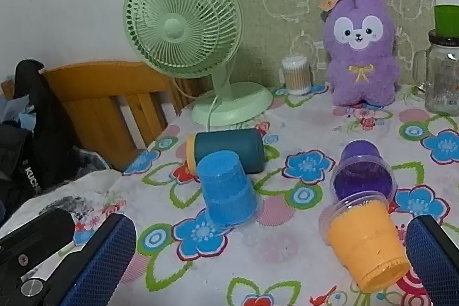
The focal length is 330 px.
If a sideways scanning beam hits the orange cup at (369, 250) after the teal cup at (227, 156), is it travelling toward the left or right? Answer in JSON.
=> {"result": "right"}
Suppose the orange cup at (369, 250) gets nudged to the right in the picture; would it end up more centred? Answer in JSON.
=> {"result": "no"}
